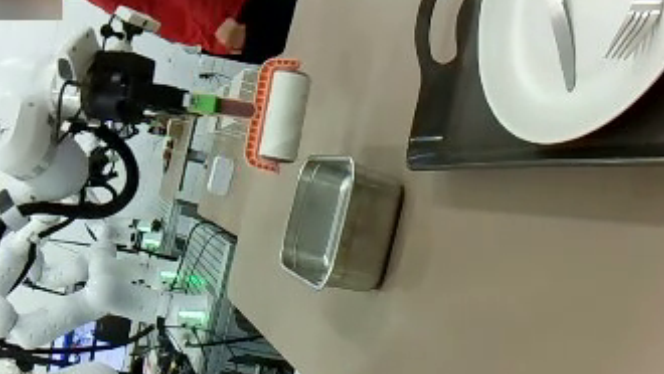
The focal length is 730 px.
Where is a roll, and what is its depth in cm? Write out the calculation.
Location: (290, 87)
Edges: (275, 160), (293, 71)
Apparent size = sqrt((293 - 275)^2 + (160 - 71)^2) = 91 px
Real size: about 10.4 cm
Depth = focal length * real size / apparent size = 730 * 10.4 / 91 = 83.4 cm
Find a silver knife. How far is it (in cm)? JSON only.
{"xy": [558, 9], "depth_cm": 45.4}
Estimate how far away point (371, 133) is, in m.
0.799
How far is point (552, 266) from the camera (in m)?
0.439
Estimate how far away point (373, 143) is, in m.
0.783
